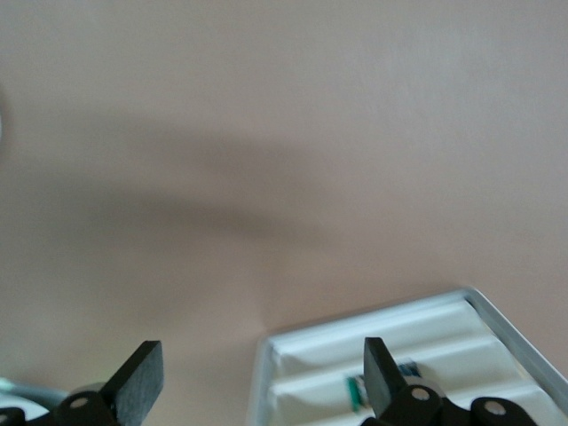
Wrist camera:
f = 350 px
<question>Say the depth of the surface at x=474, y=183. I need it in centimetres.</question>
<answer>Approx. 38.6 centimetres.</answer>
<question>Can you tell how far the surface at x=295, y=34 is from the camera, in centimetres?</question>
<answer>Approx. 34.5 centimetres.</answer>
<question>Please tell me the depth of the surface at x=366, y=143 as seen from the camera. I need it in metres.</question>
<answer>Approx. 0.378 metres.</answer>
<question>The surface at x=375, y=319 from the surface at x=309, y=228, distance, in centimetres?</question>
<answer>Approx. 14.5 centimetres.</answer>
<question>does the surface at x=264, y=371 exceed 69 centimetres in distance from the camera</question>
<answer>No.</answer>
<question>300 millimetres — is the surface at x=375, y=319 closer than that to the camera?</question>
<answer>No.</answer>
